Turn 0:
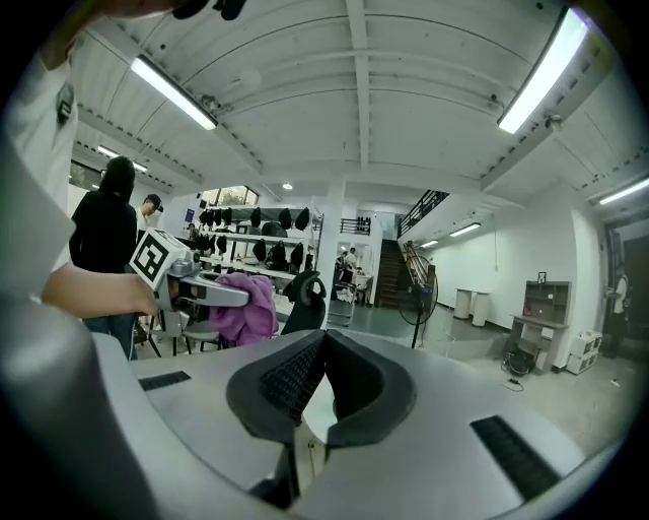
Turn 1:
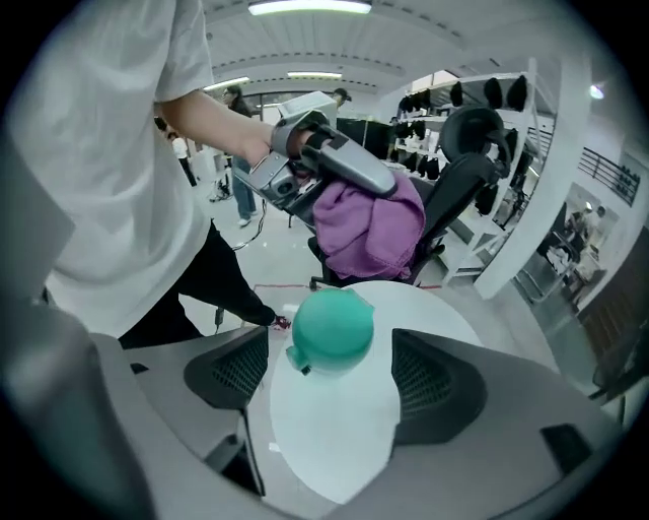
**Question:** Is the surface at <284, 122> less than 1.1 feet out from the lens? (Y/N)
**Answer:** Y

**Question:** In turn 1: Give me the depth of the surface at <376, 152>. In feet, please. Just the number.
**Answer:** 6

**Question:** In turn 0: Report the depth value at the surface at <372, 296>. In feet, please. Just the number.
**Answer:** 12

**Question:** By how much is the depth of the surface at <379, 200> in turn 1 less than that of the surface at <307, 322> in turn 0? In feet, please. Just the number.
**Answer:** 2

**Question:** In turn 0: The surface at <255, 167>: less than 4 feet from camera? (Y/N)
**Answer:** N

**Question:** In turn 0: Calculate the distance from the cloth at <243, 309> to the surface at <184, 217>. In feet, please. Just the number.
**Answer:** 22

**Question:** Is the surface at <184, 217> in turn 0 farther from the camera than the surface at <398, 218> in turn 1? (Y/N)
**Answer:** Y

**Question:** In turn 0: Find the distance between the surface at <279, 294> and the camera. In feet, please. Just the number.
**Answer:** 6

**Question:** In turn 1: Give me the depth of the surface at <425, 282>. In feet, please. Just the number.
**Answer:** 4

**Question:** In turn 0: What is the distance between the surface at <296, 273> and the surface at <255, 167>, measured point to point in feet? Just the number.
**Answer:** 7

